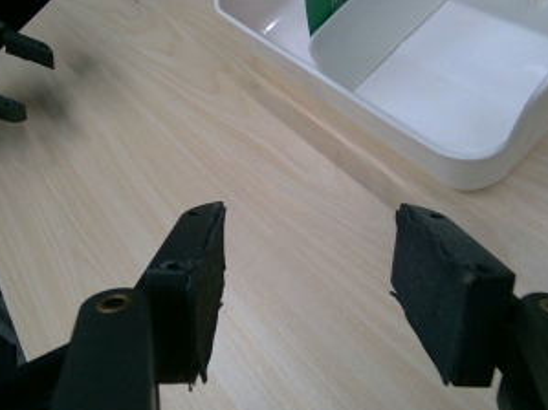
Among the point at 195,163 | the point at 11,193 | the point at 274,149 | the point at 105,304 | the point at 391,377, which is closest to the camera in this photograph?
the point at 105,304

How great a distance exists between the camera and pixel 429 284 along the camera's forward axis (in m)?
0.082

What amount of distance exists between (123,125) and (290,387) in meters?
0.256

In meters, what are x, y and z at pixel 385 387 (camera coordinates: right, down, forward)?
(0.054, 0.088, 0.191)

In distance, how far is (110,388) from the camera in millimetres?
51

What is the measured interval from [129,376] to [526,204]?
8.21 inches

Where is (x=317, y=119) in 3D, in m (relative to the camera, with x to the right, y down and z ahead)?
(0.030, -0.057, 0.268)

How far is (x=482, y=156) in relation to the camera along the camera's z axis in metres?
0.168

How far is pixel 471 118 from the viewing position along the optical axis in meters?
0.226

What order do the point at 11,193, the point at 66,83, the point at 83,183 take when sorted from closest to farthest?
the point at 83,183 < the point at 11,193 < the point at 66,83

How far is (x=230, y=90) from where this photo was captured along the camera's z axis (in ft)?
1.022

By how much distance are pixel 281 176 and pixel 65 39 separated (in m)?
0.350

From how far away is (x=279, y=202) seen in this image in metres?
0.254

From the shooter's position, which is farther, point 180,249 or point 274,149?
point 274,149

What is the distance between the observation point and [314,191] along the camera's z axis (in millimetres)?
248

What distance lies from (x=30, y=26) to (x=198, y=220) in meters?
0.546

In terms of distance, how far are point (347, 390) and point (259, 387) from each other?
0.048 metres

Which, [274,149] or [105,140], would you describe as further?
[105,140]

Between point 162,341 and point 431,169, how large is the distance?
17.1 cm

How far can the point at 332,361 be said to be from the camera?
205 mm

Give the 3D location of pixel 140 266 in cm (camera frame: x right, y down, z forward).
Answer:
(-9.3, 4.3, 27.6)

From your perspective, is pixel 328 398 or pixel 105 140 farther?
pixel 105 140

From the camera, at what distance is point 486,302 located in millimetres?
69
